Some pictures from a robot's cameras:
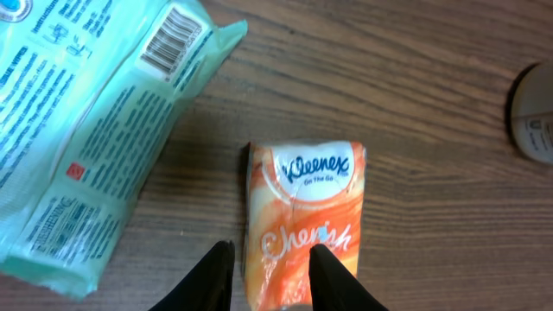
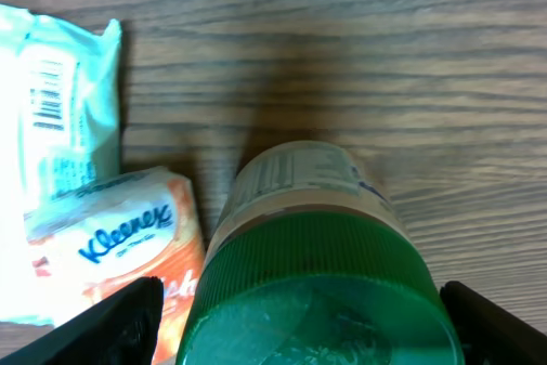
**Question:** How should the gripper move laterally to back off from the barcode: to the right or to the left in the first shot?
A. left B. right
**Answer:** B

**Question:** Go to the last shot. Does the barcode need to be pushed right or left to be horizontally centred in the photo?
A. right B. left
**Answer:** A

